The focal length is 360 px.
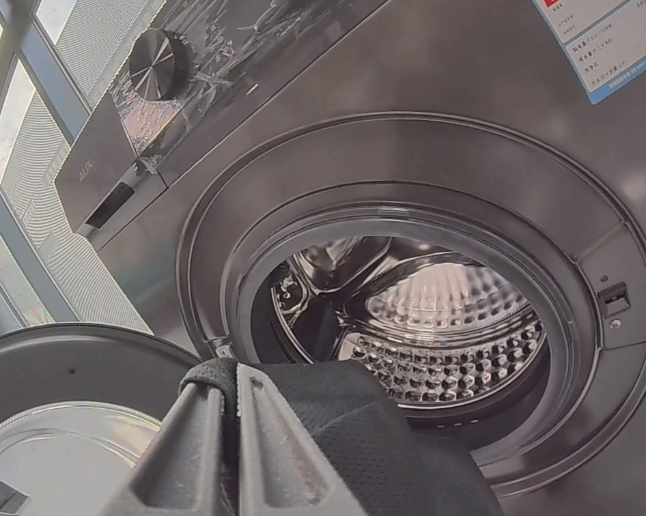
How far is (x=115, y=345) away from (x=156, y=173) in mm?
195

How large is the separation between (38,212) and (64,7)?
53.74 inches

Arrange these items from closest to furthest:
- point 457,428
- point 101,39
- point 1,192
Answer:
1. point 457,428
2. point 101,39
3. point 1,192

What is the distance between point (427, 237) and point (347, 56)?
5.19 inches

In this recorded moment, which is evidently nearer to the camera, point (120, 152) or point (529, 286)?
point (529, 286)

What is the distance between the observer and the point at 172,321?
0.415 metres

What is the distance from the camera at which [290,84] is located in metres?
0.217

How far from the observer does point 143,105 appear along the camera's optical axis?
258mm

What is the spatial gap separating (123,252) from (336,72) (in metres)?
0.325

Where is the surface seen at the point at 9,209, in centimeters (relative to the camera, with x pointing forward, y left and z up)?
(195.0, 229.5, 26.3)

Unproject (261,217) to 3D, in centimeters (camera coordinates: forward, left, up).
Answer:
(29.9, 5.2, 3.4)

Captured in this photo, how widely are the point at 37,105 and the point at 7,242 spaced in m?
1.399

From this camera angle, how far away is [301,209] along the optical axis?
11.07 inches

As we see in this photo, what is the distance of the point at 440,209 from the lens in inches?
9.61

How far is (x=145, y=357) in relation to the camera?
357 mm

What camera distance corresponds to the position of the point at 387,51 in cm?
19.0

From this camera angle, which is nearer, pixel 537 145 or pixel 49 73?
pixel 537 145

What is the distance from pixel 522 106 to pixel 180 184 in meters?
0.266

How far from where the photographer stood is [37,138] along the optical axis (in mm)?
1428

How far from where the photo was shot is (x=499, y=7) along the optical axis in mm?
160

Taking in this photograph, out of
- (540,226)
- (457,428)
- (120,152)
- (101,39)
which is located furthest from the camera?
(101,39)

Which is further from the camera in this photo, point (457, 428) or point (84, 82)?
point (84, 82)

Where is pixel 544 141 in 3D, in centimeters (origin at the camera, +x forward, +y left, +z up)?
(19.4, -13.4, 6.1)
